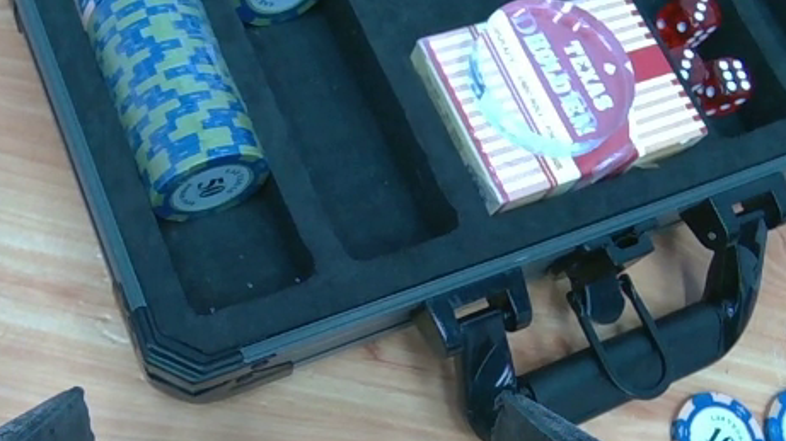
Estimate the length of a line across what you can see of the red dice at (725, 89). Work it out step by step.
Real span ≈ 2.2 cm
Edge pixels: (715, 60), (733, 112)
Apparent span = sqrt((733 - 715)^2 + (112 - 60)^2) = 55 px
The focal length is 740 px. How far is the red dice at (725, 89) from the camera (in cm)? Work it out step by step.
Distance = focal length * real span / apparent span = 740 * 2.2 / 55 = 29.6 cm
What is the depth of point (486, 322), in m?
0.243
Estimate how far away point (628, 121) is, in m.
0.254
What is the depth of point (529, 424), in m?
0.127
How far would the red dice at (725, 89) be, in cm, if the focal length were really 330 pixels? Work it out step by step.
Distance = focal length * real span / apparent span = 330 * 2.2 / 55 = 13.2 cm
